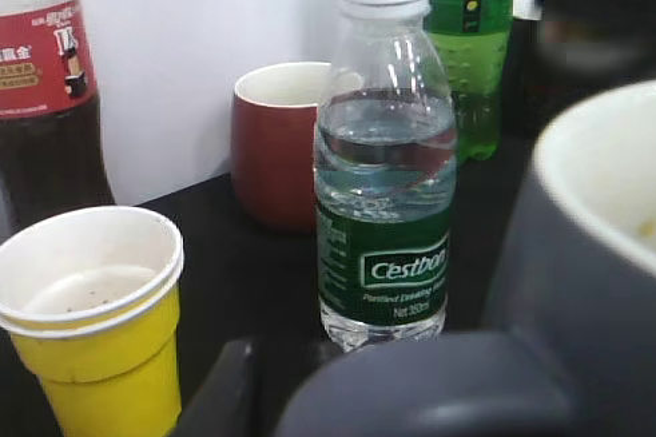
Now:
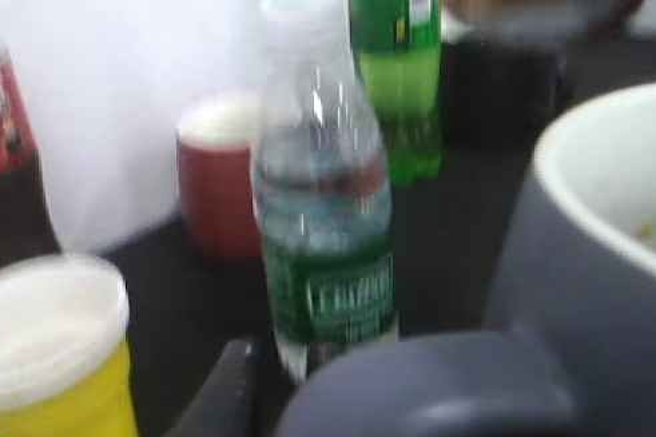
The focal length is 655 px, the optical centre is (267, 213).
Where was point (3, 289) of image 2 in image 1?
[59, 228]
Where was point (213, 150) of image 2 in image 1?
[269, 112]
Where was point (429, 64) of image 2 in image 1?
[496, 47]
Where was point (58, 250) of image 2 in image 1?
[109, 196]
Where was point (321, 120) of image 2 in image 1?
[395, 88]
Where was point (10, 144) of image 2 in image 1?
[73, 88]
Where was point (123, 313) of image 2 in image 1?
[177, 265]
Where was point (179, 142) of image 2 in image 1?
[235, 102]
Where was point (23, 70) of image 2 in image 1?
[88, 14]
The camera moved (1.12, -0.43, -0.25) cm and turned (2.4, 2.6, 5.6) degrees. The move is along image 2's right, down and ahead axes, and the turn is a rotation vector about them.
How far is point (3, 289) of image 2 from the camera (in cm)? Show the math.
In image 1: (59, 228)
Lens distortion: small
Corrected for the turn = (59, 228) rotated by (-2.4, -2.6, -5.6) degrees = (29, 278)
Disparity in x = 29 - 3 = 26 px
Pixels from centre = 29 - 267 = -238 px
Depth = (focal length · move right - pixels from centre · move ahead) / disparity = (655 · 1.12 - (-238) · (-0.25)) / 26 = (733.6 - 59.5) / 26 = 674.1 / 26 = 25.9 cm
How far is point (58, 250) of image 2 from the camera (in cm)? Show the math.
In image 1: (109, 196)
Lens distortion: small
Corrected for the turn = (109, 196) rotated by (-2.4, -2.6, -5.6) degrees = (78, 241)
Disparity in x = 78 - 58 = 20 px
Pixels from centre = 78 - 267 = -189 px
Depth = (focal length · move right - pixels from centre · move ahead) / disparity = (655 · 1.12 - (-189) · (-0.25)) / 20 = (733.6 - 47.25) / 20 = 686.35 / 20 = 34.3 cm
